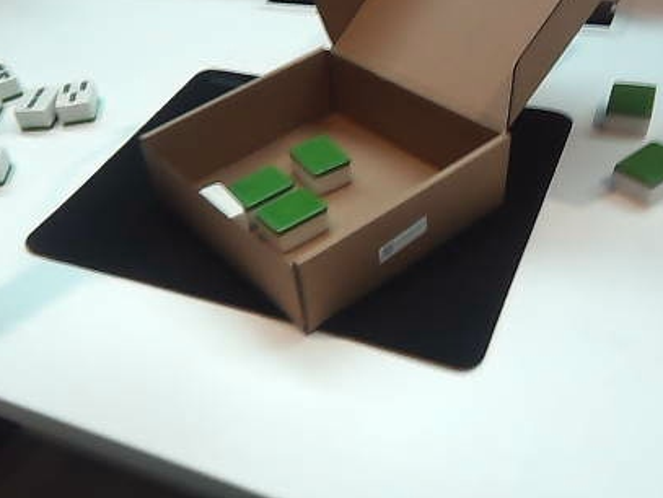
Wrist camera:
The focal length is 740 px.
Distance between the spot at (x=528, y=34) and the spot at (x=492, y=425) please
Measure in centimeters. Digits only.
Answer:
28.4
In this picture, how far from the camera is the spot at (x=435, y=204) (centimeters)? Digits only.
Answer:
49.6
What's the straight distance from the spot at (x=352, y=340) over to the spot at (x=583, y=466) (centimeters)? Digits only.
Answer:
15.1
